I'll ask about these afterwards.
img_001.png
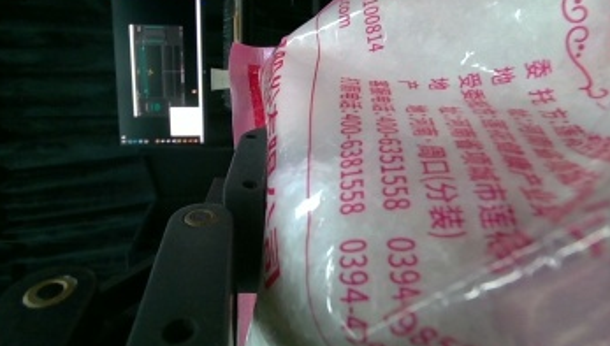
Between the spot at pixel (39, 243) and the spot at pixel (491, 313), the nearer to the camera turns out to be the spot at pixel (491, 313).
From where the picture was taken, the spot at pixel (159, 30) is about 2.0m away.
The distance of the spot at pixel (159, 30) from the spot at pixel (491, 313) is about 2.2m.
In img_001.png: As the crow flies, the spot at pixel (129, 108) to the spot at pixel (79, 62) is 0.8m.
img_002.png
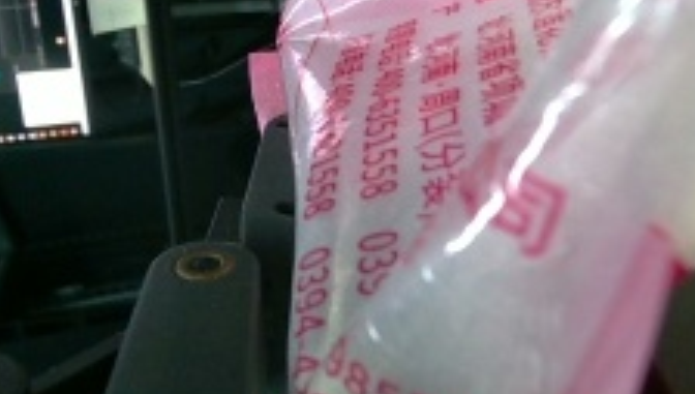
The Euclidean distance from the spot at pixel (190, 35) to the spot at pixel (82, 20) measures 0.3m.
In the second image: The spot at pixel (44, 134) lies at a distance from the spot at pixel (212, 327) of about 2.2m.
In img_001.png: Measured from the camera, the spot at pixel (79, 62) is 2.5m away.
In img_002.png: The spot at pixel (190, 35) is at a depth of 2.1m.
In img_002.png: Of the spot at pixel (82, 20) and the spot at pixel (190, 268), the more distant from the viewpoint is the spot at pixel (82, 20).
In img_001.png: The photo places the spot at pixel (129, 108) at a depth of 2.1m.
